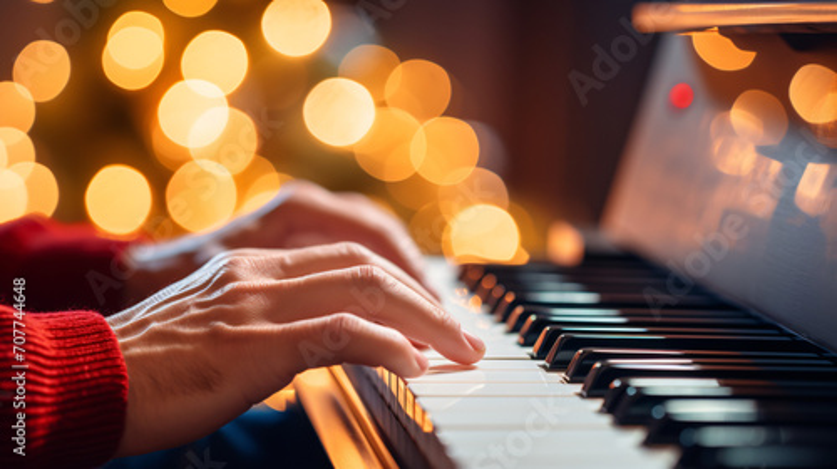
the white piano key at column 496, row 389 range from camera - 379 mm
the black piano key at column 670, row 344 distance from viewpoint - 410 mm
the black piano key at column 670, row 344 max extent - 92 mm
